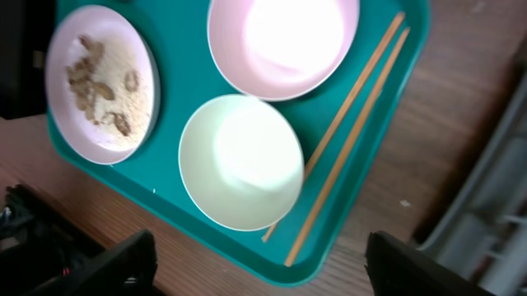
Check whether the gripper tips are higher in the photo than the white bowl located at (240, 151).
No.
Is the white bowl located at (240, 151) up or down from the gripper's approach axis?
Down.
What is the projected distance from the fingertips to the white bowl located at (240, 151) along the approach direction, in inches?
6.9 in.
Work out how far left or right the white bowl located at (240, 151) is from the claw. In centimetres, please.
Left 2.2 cm.
